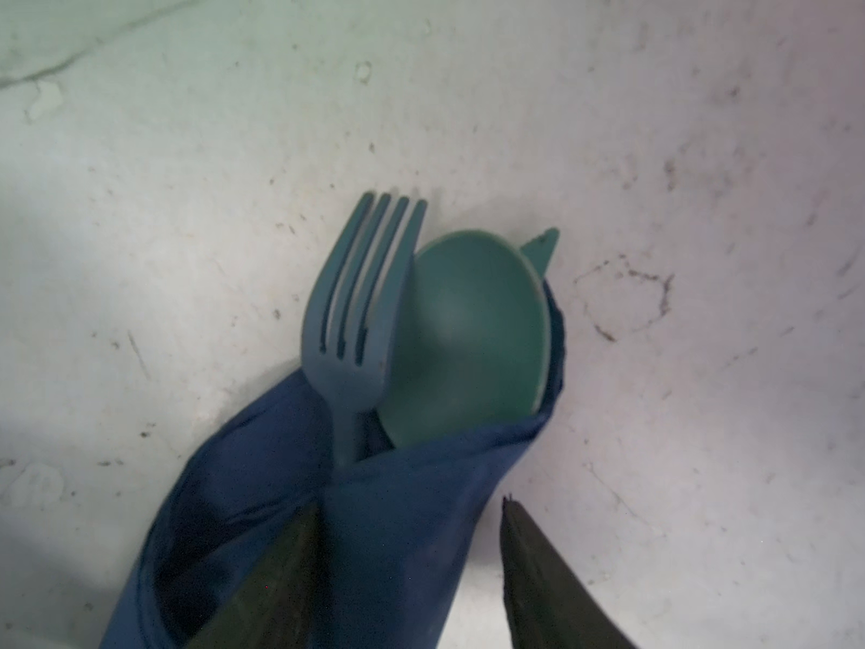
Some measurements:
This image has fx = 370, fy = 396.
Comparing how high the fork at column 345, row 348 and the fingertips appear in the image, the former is higher.
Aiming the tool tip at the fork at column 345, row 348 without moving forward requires 12 millimetres left and 45 millimetres up.
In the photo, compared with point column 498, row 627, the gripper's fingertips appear higher.
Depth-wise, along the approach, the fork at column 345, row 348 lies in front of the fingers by 8 millimetres.
